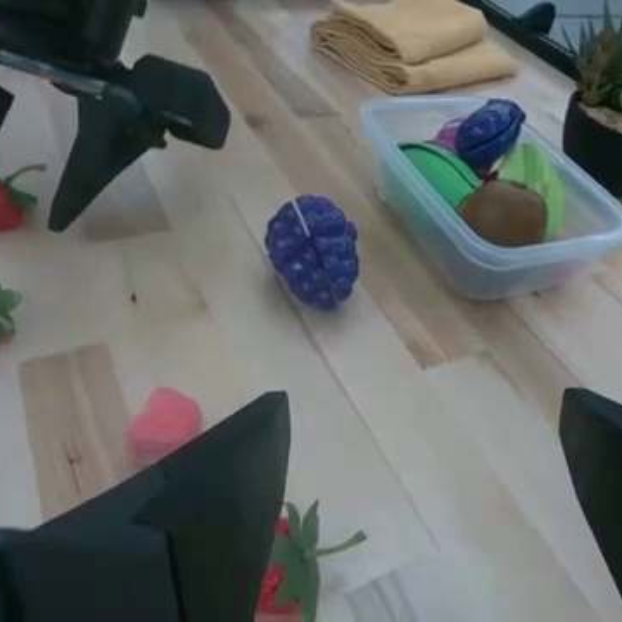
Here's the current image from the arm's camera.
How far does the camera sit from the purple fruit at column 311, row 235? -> ~28.9 centimeters
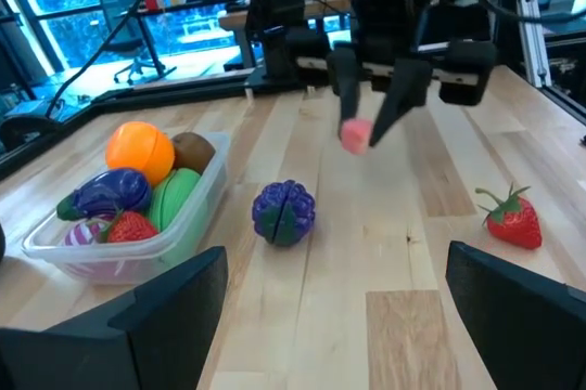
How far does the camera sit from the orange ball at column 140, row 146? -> ~27.9 centimeters
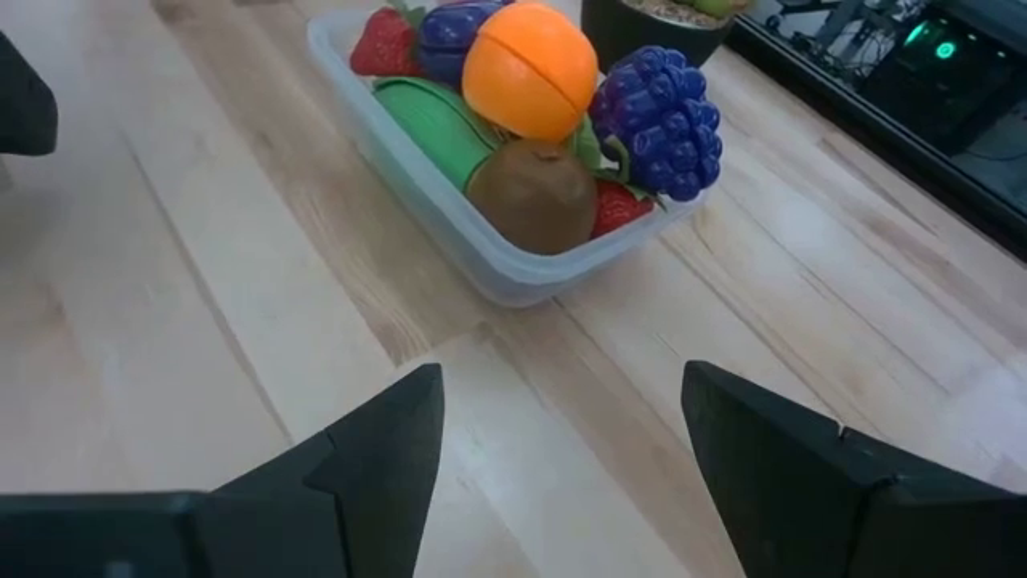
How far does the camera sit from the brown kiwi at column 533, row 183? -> ~18.5 centimeters
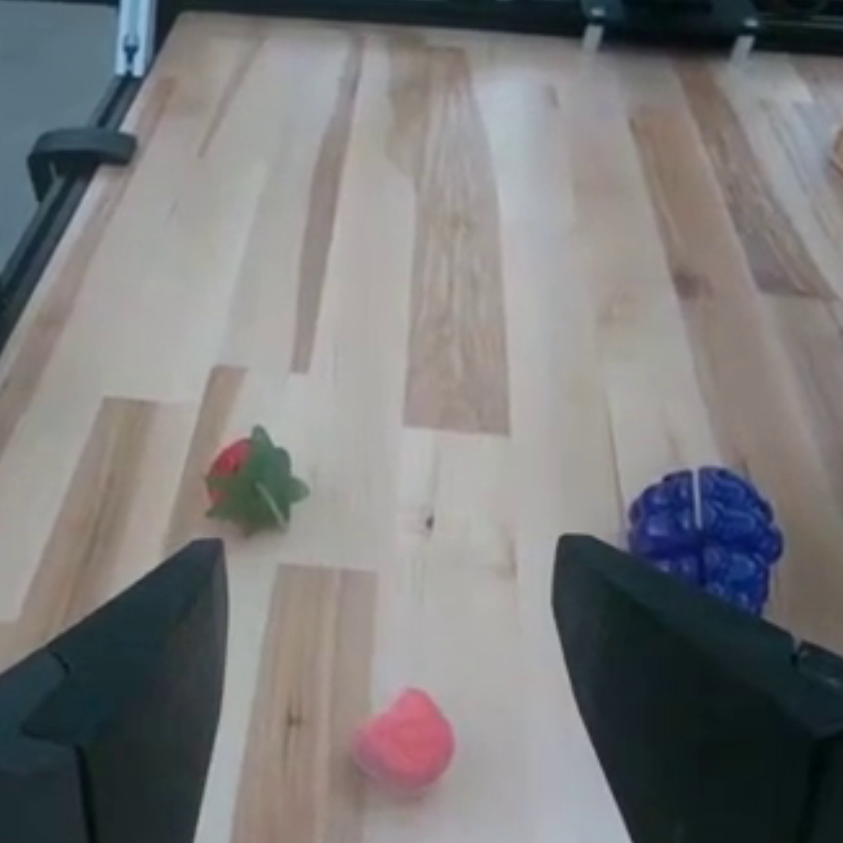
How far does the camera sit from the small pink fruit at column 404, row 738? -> ~24.7 centimeters
